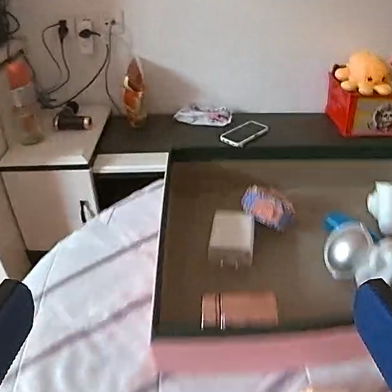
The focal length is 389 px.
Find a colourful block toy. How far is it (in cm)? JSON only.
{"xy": [267, 207], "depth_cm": 35.2}
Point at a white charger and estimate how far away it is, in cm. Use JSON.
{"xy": [231, 238], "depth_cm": 33.9}
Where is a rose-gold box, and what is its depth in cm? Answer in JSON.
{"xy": [241, 311], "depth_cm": 24.4}
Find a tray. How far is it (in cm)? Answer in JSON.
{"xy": [326, 348], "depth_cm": 23.4}
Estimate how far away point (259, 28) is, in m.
1.237
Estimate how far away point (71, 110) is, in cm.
126.1
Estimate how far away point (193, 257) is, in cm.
34.4
